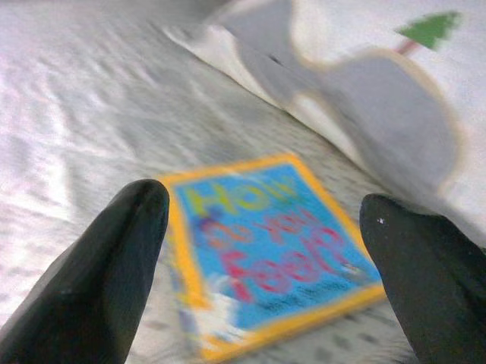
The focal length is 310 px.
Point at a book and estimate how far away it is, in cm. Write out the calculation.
Position in the image: (269, 251)
Edges: (171, 277), (343, 210)
Size in the image = sqrt((343 - 171)**2 + (277 - 210)**2) = 185 px
Physical size ~ 16.6 cm
Depth = focal length * physical size / size in the image = 310 * 16.6 / 185 = 27.8 cm
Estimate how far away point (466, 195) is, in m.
0.213
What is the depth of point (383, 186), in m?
0.311
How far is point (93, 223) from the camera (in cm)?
7.4
